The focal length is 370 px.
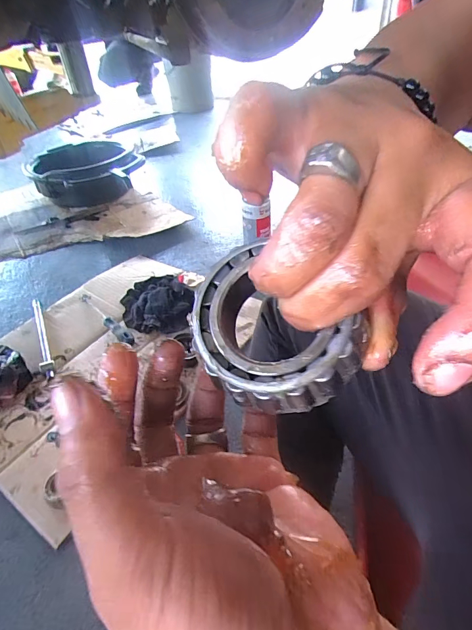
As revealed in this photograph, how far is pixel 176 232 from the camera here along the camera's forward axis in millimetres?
1095

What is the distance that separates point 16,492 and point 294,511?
564mm

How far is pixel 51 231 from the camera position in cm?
117.3

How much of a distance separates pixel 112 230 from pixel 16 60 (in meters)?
1.13

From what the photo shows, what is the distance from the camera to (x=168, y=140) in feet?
6.71

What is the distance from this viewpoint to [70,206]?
4.288 feet

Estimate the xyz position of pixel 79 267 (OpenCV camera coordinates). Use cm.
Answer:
(-43.0, -12.9, 101.6)

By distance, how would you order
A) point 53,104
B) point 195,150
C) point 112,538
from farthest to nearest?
point 195,150 > point 53,104 > point 112,538

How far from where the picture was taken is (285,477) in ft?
0.56

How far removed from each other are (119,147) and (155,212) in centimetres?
37.3

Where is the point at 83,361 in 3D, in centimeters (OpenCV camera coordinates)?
(-30.5, 9.3, 74.2)

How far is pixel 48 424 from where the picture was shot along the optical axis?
25.09 inches

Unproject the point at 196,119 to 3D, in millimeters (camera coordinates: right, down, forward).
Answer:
(-241, -1185, 2243)

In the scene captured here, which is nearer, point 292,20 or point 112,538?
point 112,538

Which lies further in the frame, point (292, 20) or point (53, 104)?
point (53, 104)

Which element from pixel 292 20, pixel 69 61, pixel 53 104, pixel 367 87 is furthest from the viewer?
pixel 69 61

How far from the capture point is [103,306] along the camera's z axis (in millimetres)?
864

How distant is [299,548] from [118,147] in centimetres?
154.2

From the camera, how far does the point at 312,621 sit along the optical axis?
0.11 meters

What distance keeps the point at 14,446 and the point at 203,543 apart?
2.087 feet

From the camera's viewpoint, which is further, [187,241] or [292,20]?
[187,241]

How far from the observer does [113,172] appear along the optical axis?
1203 millimetres

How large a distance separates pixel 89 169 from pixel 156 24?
2.318 ft
